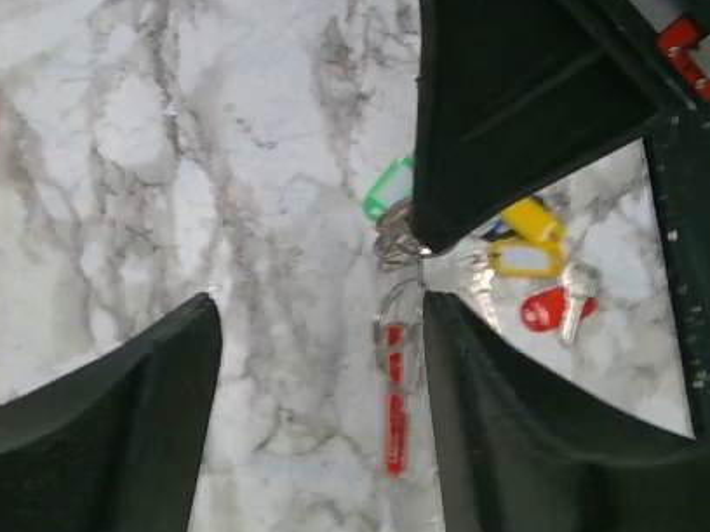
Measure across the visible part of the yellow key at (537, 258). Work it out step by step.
Actual size: about 4.7 cm
Edge pixels: (489, 258), (564, 258)
Apparent size = 564 - 489 = 75 px
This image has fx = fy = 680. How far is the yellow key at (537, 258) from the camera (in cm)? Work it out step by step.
Depth = focal length * actual size / apparent size = 680 * 4.7 / 75 = 42.6 cm
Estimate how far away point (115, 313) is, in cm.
38.1
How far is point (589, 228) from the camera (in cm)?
42.6
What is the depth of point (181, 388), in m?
0.109
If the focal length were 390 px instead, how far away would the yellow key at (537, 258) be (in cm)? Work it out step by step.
Depth = focal length * actual size / apparent size = 390 * 4.7 / 75 = 24.4 cm
